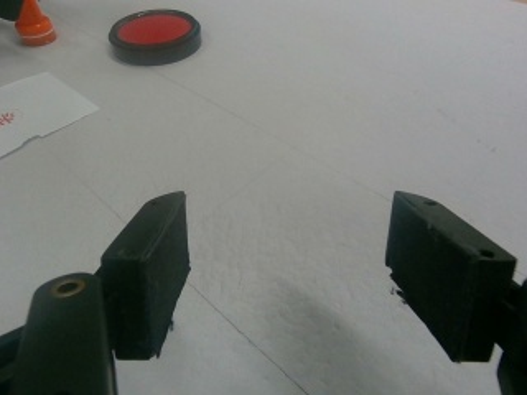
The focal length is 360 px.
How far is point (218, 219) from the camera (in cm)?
16.3
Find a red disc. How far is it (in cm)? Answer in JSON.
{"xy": [150, 28], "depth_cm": 27.3}
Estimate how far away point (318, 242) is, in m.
0.154
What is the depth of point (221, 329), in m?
0.130
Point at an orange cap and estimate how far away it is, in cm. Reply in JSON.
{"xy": [35, 27], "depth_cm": 27.3}
